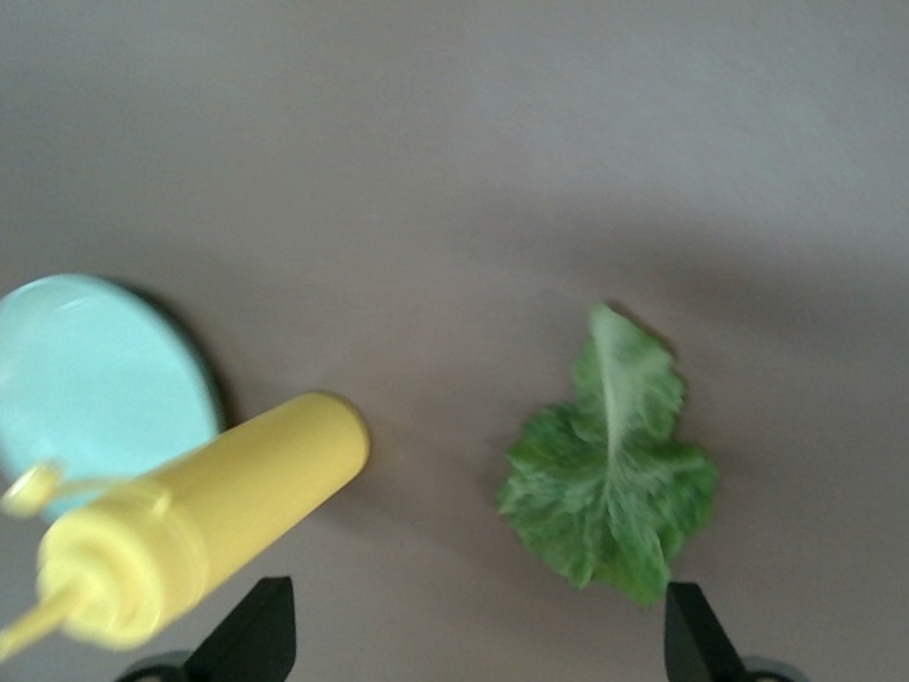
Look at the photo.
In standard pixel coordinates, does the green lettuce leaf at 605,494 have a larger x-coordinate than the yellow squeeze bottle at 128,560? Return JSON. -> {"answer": "yes"}
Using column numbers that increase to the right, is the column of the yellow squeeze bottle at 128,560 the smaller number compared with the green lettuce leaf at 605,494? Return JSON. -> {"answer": "yes"}
